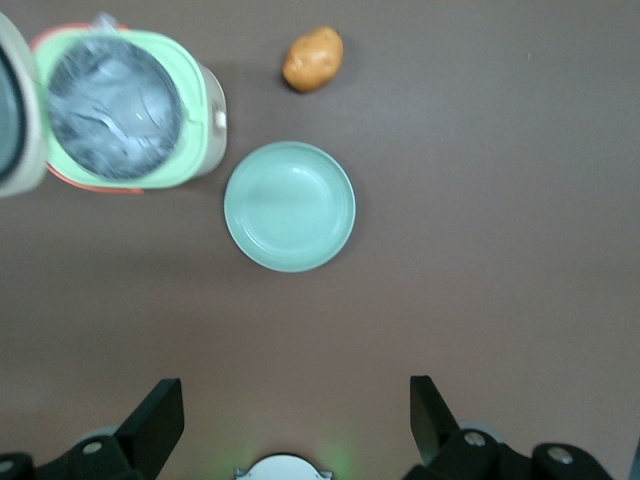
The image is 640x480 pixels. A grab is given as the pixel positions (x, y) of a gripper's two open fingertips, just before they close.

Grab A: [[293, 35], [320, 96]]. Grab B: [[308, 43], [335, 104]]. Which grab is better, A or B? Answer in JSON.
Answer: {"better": "A", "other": "finger_hits_object"}

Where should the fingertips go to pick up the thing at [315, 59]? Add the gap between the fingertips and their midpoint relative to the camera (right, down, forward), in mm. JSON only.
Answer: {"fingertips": [[298, 33], [328, 91]], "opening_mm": 85, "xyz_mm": [-15, -248, 535]}

